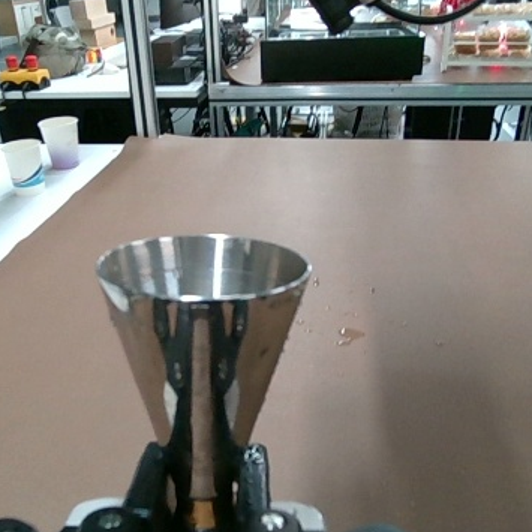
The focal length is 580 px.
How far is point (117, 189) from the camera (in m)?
0.99
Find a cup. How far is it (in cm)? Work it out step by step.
Location: (59, 131)
Opposite edges: (57, 118), (60, 168)
Size in pixels = √((60 - 57)² + (168 - 118)²) = 50 px
Physical size ≈ 9.6 cm
Distance = focal length · physical size / size in pixels = 580 · 9.6 / 50 = 111.4 cm
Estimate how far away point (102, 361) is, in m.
0.56
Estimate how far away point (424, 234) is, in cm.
78.8
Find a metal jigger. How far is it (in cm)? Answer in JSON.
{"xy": [201, 303], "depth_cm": 10.6}
